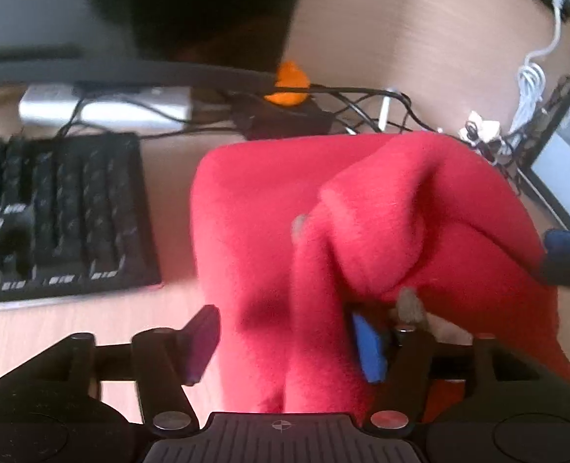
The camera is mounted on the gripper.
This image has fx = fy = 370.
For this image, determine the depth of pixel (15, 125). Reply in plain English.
About 29.0 centimeters.
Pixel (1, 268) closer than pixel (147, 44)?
Yes
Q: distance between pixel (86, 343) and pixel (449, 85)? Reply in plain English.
My estimate is 54.4 centimeters.
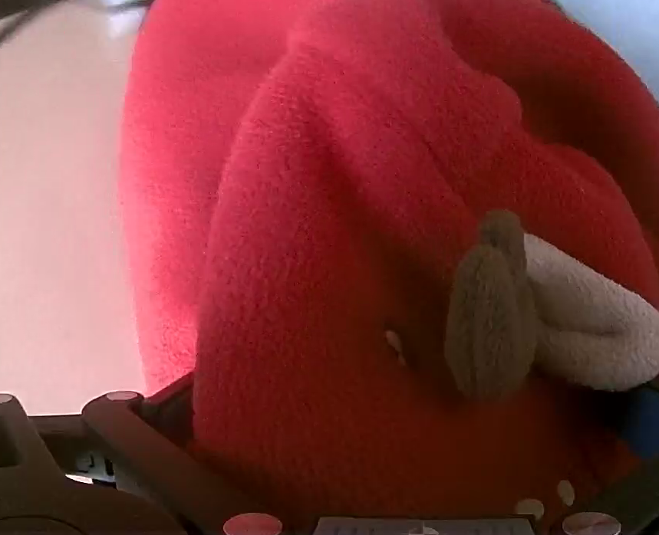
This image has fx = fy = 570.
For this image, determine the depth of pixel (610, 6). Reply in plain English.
About 39.7 centimeters.
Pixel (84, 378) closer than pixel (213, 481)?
No
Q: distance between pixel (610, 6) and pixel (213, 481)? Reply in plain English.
My estimate is 46.5 centimeters.
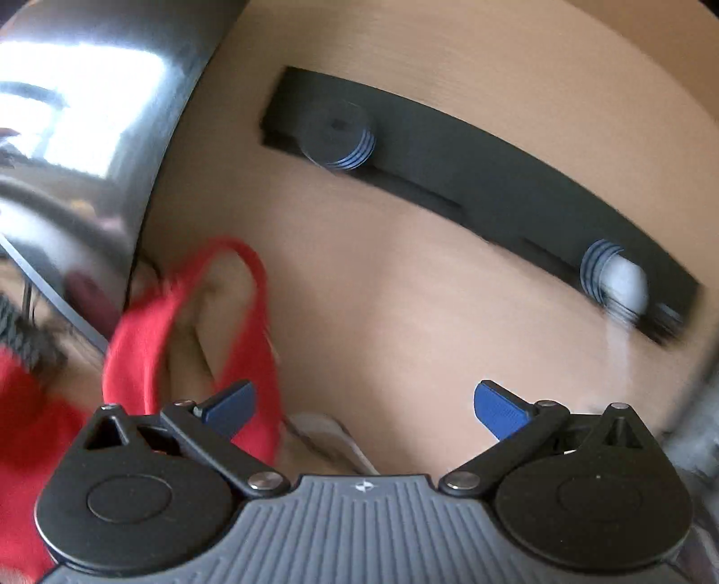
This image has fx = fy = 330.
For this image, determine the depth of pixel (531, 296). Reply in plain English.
About 26.1 centimeters.
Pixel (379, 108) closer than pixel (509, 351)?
Yes
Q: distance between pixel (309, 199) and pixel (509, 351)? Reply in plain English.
My estimate is 22.9 centimeters.
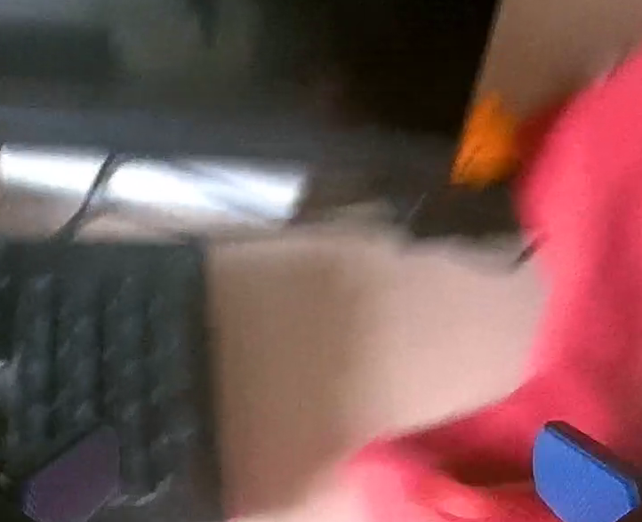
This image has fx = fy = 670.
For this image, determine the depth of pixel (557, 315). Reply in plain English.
About 29.9 centimeters.
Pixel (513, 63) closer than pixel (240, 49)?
No
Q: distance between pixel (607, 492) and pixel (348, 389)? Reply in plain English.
My estimate is 21.0 centimeters.
